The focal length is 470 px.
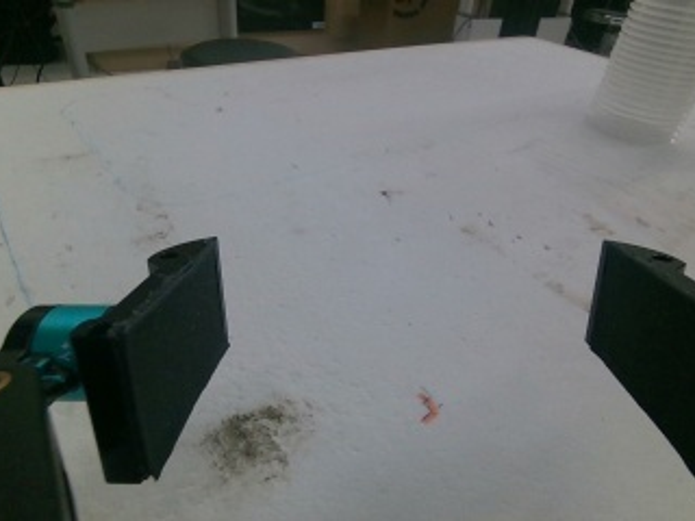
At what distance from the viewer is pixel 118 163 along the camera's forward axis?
26.3 cm

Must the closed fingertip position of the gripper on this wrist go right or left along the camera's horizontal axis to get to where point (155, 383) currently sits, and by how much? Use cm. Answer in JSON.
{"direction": "left", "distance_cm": 4.3}

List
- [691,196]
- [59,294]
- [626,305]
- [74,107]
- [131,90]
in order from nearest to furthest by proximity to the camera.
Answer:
1. [626,305]
2. [59,294]
3. [691,196]
4. [74,107]
5. [131,90]

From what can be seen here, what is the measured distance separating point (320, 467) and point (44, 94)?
33.9 cm

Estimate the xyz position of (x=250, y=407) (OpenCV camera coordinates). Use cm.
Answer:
(-2.9, 4.5, 14.5)

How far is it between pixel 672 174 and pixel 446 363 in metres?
0.27

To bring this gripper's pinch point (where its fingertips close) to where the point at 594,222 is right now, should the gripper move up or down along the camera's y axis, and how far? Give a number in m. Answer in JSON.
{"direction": "up", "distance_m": 0.029}

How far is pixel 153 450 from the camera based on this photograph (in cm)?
7.0

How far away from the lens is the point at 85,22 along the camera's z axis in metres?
1.73

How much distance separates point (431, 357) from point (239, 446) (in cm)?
7.1

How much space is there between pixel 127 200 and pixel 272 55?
97.9cm

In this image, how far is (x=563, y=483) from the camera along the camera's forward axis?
132mm

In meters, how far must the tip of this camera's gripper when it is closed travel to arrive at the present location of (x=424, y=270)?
0.10

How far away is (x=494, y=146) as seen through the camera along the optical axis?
33.2 cm

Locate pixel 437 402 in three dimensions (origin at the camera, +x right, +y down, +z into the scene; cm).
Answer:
(2.9, 4.6, 15.1)

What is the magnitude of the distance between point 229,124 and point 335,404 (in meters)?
0.23

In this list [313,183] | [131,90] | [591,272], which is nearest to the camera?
[591,272]

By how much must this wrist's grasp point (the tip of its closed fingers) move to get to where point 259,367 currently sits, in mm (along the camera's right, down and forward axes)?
(-43, 28, 45)

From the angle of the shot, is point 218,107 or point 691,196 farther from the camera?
point 218,107

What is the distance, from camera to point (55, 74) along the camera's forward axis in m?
1.73

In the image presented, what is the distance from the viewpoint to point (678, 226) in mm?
259

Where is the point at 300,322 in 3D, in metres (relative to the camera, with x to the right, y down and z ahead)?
(-0.017, 0.023, 0.176)

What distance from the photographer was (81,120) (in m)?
0.31

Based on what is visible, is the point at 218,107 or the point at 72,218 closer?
the point at 72,218

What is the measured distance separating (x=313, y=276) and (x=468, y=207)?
0.347 ft

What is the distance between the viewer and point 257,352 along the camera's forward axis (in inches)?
6.42
